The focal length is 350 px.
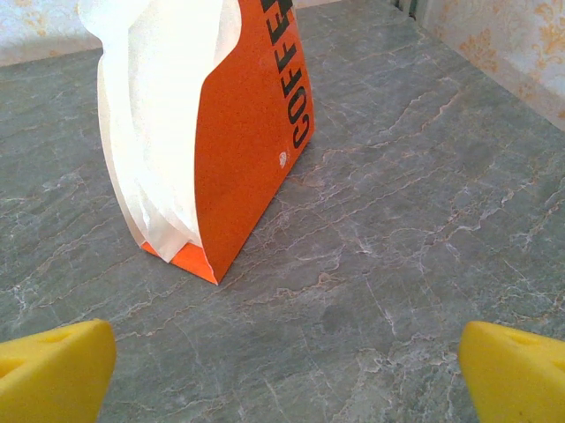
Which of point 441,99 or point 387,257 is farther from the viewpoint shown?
point 441,99

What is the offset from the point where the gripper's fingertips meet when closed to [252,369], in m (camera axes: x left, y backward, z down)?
(0.015, -0.060, 0.037)

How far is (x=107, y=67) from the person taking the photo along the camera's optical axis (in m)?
0.144

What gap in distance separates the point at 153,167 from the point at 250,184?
0.163 ft

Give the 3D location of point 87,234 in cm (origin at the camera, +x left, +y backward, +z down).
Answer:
(12.1, -20.9, 1.6)

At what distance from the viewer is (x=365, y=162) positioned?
23.2cm

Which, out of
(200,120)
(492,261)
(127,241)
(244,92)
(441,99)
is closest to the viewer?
(200,120)

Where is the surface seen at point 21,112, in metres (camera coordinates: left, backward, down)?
(0.235, -0.304, -0.086)

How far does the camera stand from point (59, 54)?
1.231ft

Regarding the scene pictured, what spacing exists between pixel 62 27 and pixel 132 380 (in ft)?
1.252

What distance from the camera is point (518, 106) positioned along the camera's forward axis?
0.853 ft

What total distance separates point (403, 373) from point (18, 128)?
0.338 m

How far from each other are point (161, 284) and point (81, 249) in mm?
59

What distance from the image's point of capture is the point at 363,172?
226 mm

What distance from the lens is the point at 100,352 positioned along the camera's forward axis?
0.285 ft

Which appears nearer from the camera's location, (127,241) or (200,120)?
(200,120)

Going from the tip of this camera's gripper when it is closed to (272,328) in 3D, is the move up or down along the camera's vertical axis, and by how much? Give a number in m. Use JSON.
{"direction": "down", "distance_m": 0.022}

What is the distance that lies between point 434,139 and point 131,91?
0.645ft

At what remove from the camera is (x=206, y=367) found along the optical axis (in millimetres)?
155

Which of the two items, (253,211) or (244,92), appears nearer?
(244,92)

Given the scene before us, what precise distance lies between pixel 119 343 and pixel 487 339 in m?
0.156

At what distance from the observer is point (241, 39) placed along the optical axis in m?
0.147

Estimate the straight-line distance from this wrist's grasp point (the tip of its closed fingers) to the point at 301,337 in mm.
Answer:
72

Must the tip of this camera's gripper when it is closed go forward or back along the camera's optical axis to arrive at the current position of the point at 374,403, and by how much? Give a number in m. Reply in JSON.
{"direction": "forward", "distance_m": 0.048}

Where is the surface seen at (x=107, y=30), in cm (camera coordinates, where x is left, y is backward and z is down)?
(7.3, -13.9, -7.3)

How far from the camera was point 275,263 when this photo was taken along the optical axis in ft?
0.614

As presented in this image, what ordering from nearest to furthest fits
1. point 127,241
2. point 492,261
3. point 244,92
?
point 244,92, point 492,261, point 127,241
